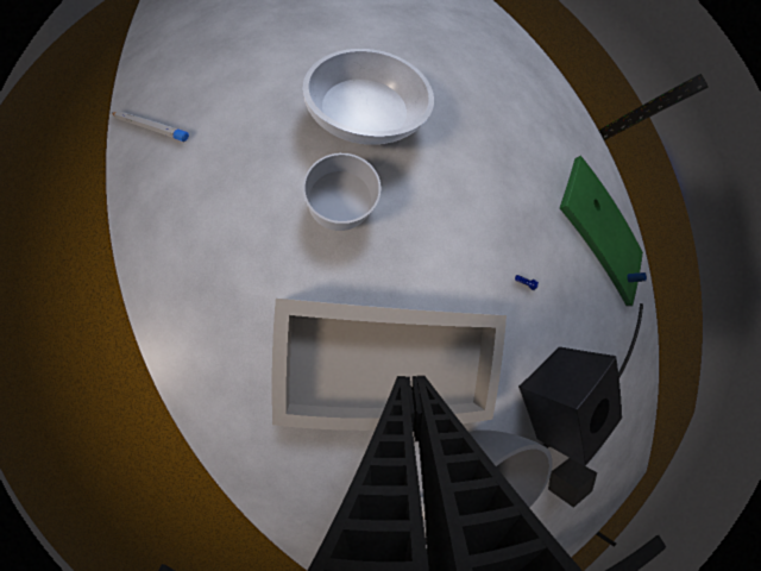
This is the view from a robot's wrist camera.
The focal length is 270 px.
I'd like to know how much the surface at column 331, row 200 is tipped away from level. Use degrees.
0°
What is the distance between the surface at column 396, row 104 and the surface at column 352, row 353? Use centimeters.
17.7 centimetres
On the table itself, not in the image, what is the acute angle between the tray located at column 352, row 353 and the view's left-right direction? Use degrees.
5°
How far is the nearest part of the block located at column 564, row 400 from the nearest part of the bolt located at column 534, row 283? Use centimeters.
6.1 centimetres
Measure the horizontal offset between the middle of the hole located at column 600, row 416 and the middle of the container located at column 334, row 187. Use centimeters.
22.9 centimetres
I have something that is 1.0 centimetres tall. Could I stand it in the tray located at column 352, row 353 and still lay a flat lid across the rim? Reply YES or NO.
YES
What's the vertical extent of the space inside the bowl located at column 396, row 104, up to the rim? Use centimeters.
2.3 centimetres
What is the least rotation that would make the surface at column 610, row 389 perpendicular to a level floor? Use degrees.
90°
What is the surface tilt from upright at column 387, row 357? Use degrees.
90°
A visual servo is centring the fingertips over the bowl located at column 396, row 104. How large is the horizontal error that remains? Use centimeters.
18.0 centimetres
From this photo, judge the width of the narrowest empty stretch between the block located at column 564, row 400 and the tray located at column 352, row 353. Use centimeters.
4.0 centimetres
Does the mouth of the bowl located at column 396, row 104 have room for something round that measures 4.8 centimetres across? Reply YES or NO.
YES
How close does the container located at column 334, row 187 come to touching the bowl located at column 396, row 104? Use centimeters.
1.1 centimetres
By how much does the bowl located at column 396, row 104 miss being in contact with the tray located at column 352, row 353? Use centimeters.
9.6 centimetres
